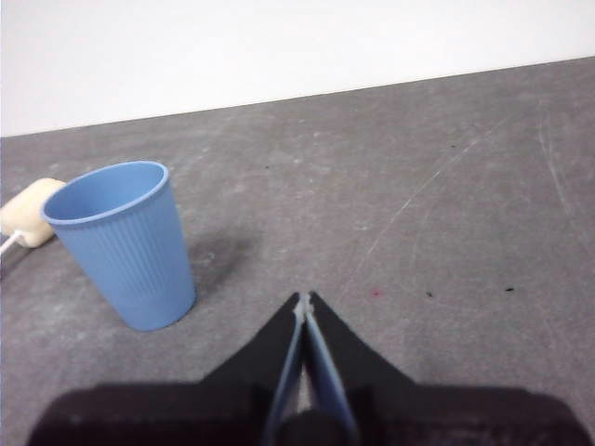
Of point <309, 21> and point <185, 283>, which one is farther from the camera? Point <309, 21>.
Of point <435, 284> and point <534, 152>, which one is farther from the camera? Point <534, 152>.
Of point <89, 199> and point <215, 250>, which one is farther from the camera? Point <215, 250>.
